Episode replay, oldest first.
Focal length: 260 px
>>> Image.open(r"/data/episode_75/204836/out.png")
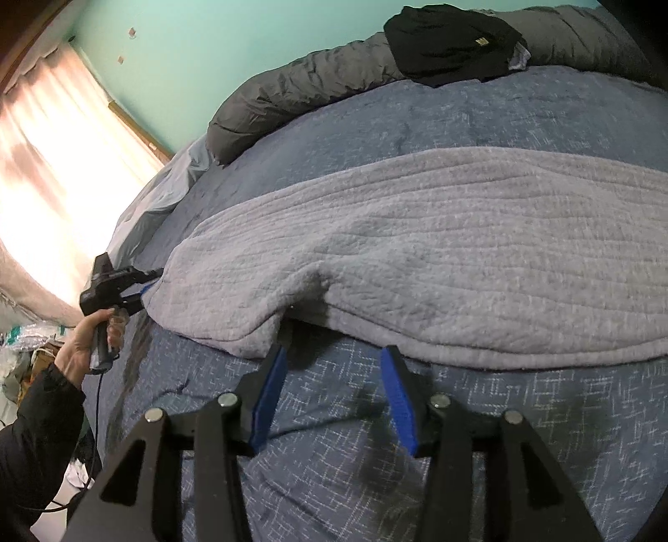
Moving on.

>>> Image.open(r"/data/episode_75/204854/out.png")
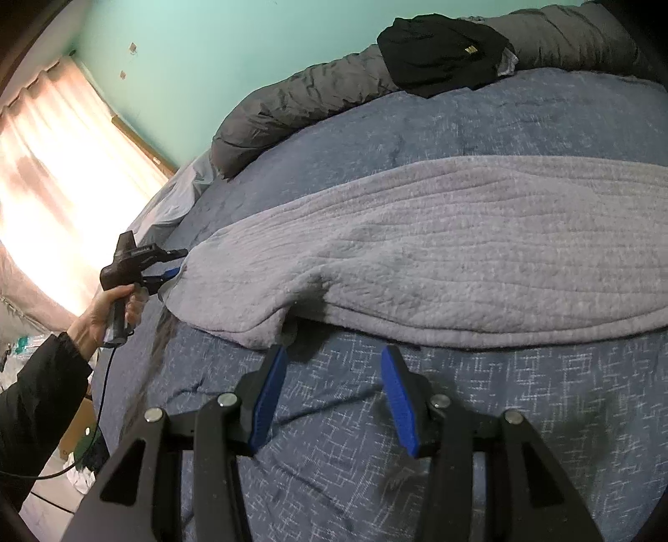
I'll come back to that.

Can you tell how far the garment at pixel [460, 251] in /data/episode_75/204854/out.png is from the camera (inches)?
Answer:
6.8in, roughly.
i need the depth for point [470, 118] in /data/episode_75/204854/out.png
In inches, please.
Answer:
Somewhere near 12.4in.
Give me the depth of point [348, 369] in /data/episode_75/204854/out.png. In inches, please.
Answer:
Depth: 7.7in.
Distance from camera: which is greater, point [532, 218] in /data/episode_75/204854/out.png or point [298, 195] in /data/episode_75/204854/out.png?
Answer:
That would be point [298, 195] in /data/episode_75/204854/out.png.
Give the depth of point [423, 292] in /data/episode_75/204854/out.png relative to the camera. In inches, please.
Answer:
About 6.6in.
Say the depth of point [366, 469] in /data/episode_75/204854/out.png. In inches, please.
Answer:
About 5.5in.
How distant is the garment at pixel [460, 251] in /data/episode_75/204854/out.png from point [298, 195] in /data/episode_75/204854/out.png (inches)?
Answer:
Somewhere around 12.7in.
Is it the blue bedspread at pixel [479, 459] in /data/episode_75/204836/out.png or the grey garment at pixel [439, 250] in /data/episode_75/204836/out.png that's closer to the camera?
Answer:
the blue bedspread
